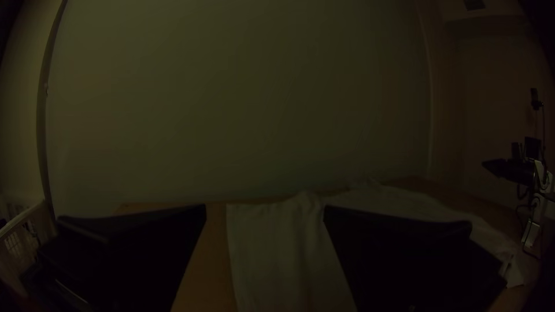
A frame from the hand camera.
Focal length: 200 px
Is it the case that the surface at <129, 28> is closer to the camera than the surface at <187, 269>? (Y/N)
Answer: N
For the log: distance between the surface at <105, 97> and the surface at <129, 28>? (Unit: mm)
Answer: ~213mm
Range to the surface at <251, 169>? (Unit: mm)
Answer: ~593mm
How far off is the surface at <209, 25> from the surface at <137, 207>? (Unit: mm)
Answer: ~536mm
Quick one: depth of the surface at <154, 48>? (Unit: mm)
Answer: ~423mm
